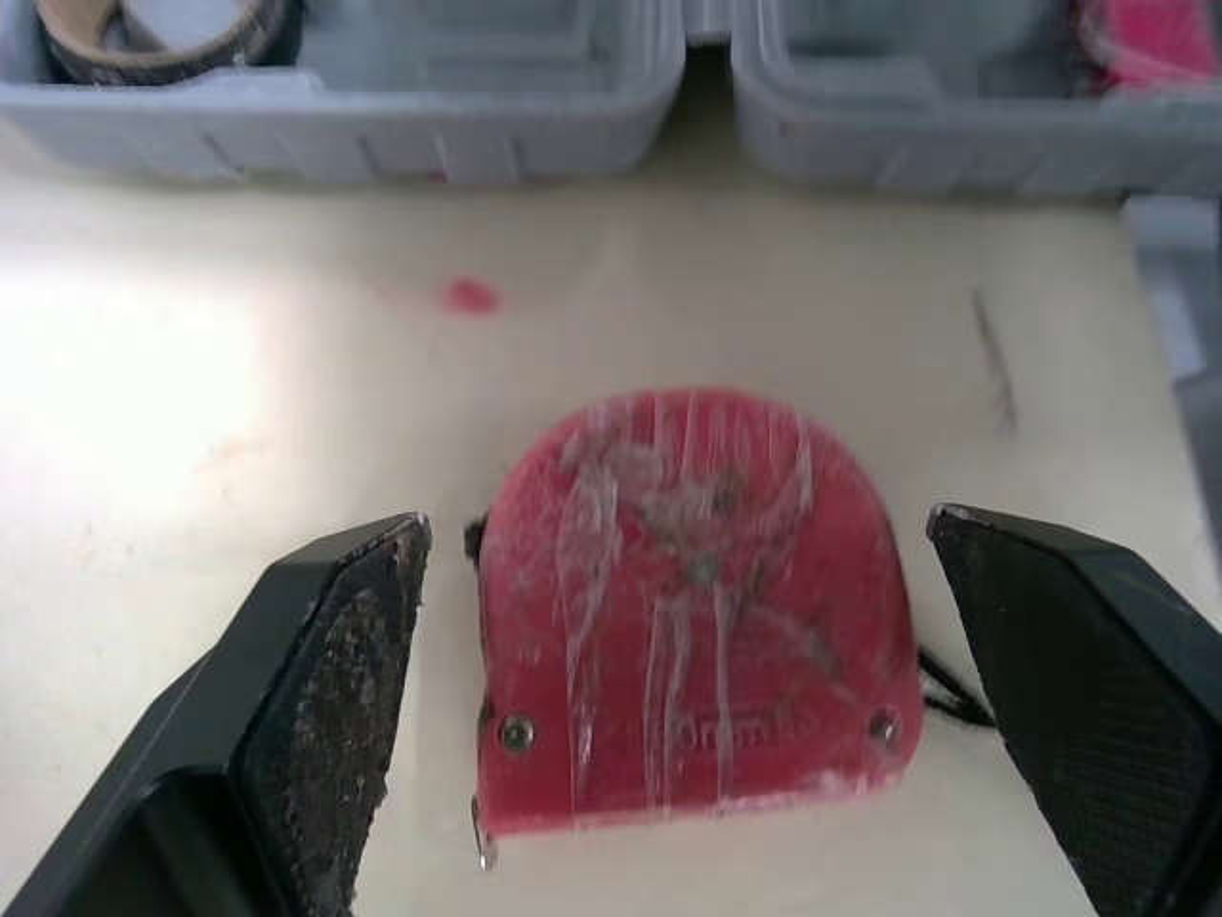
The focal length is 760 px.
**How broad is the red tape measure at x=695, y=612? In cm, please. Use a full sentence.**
A gripper closing on the red tape measure at x=695, y=612 needs an opening of about 5.2 centimetres.

